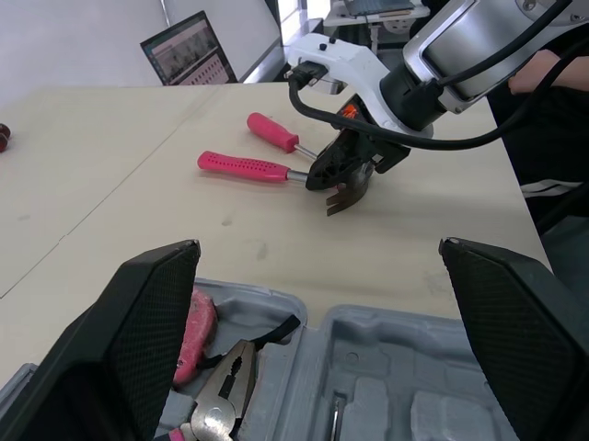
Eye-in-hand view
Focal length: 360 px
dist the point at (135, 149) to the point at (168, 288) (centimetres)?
Roughly 44.1 cm.
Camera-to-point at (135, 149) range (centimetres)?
Roughly 46.8 cm.
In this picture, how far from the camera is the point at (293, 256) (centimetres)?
Roughly 27.5 cm.
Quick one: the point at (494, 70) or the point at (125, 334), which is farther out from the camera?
The point at (494, 70).
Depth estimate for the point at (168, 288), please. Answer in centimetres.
Roughly 7.9 cm.
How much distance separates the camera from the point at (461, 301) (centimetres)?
Roughly 9.1 cm.
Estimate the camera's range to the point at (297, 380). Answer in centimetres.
Roughly 18.4 cm.
